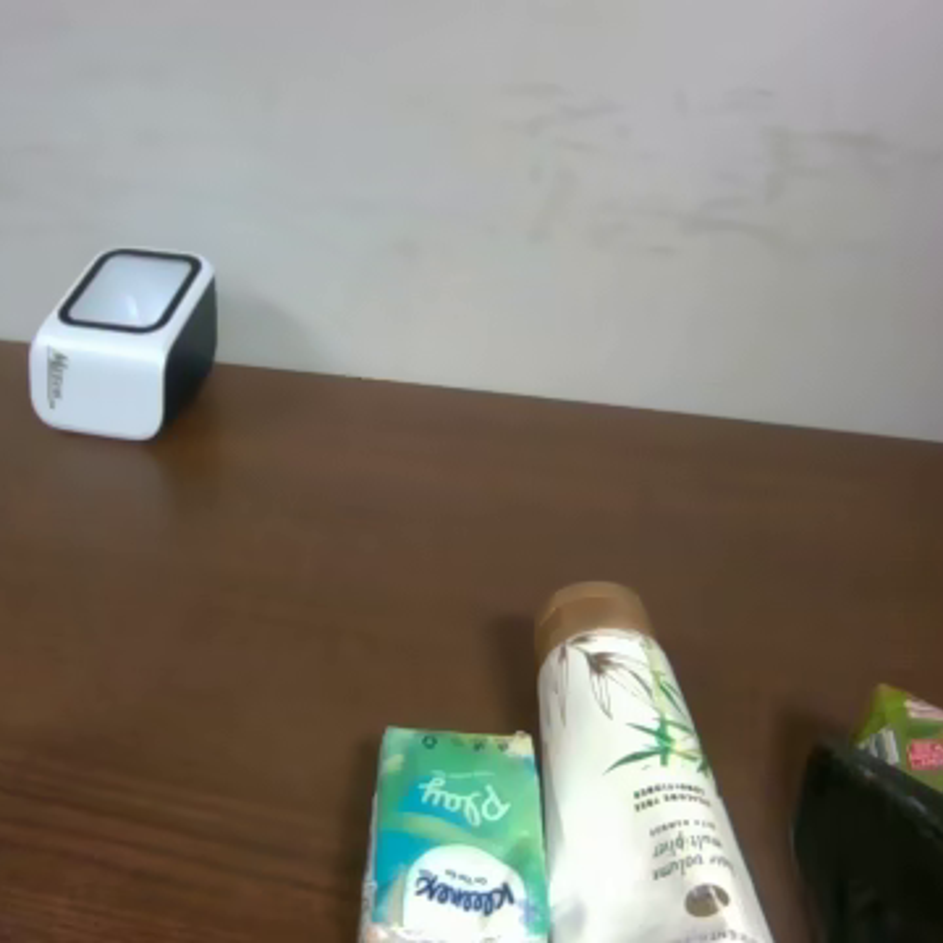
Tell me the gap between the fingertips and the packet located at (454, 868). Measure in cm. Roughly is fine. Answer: 17cm.
